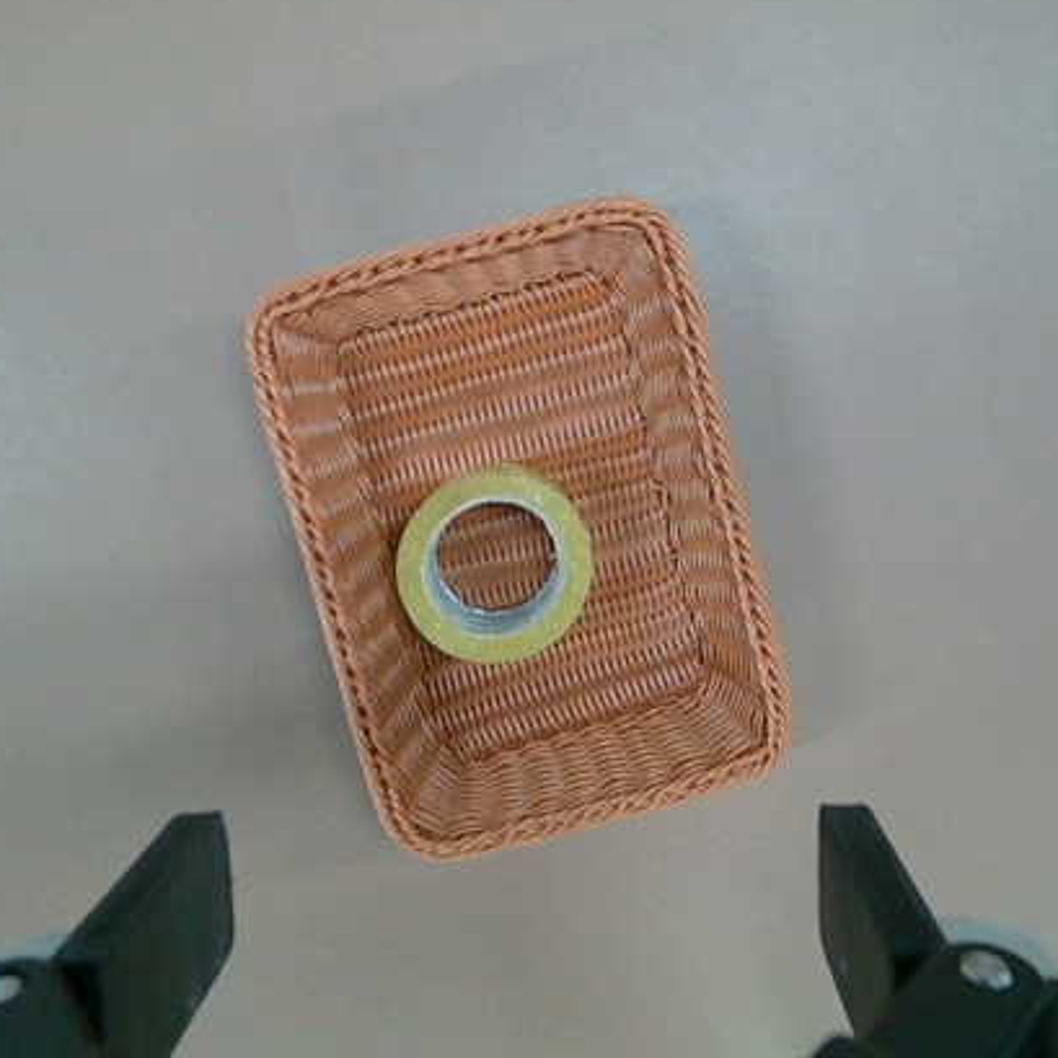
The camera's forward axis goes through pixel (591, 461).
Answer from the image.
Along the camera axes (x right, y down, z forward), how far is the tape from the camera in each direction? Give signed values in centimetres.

[-5.9, 10.3, 59.0]

